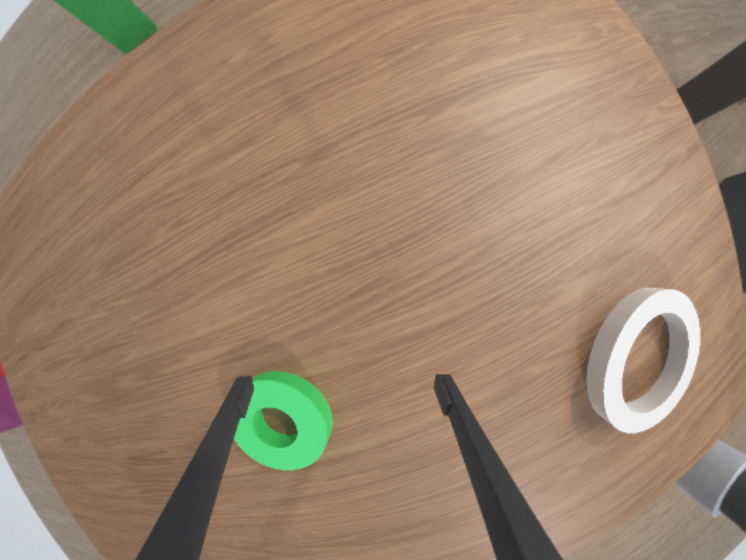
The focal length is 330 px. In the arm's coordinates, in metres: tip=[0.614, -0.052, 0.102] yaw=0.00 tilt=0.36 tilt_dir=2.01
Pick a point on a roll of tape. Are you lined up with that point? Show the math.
Roll of tape: pixel (299, 407)
Going straight down, the gripper lands at: (366, 330)
Error right in the picture ~ -0.039 m
Error up in the picture ~ -0.049 m
Picture right, in the arm's axes = (cos(yaw), sin(yaw)) = (cos(0.00), sin(0.00)) = (1.000, 0.000)
Picture up, in the arm's axes = (-sin(yaw), cos(yaw)) = (0.000, 1.000)
Move = error right * picture right + error up * picture up = -0.039 * (1.000, 0.000) + (-0.049) * (0.000, 1.000) = (-0.039, -0.049) m
Goal = tip + move = (0.614, -0.052) + (-0.039, -0.049) = (0.575, -0.101) m
Length of the move = sqrt((-0.039)**2 + (-0.049)**2) = 0.063 m
Lined up (within 0.02 m)? 0.063 >= 0.02, so no
